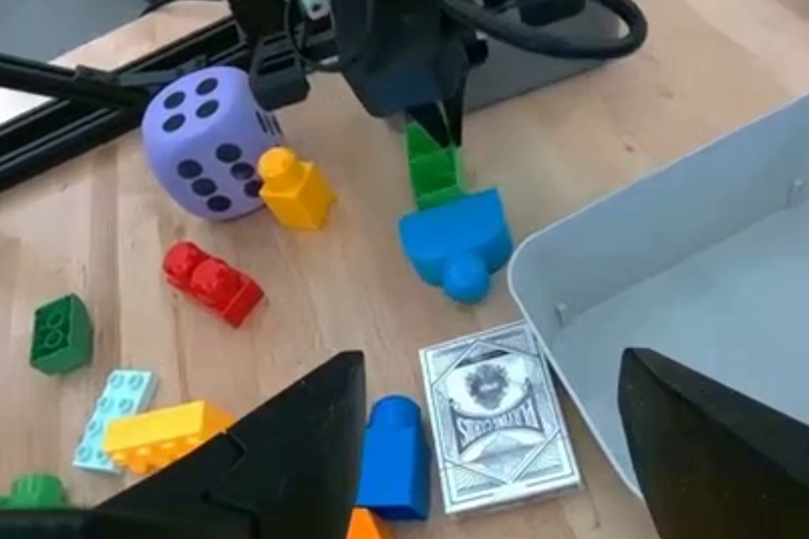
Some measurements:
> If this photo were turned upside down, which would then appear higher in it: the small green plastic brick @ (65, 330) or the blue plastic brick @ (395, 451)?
the blue plastic brick
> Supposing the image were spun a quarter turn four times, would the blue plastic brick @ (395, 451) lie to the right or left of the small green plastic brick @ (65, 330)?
right
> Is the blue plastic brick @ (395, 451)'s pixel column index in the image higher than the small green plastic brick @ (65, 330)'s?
yes
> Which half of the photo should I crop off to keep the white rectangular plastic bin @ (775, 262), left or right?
left
